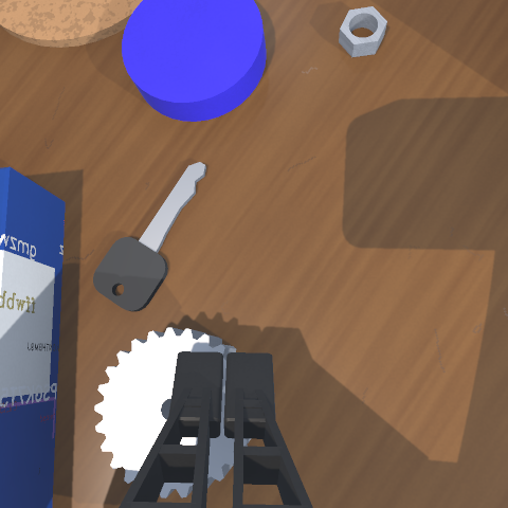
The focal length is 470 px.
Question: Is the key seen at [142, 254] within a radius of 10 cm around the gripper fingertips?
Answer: Yep

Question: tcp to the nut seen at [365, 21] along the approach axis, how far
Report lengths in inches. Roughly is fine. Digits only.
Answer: 4

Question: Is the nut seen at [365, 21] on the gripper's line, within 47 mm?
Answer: Nope

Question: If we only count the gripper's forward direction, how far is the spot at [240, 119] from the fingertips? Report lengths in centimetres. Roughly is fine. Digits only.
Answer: 8

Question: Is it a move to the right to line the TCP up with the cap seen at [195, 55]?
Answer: Nope

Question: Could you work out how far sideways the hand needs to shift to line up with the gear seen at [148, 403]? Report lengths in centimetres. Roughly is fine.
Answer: 2 to the left

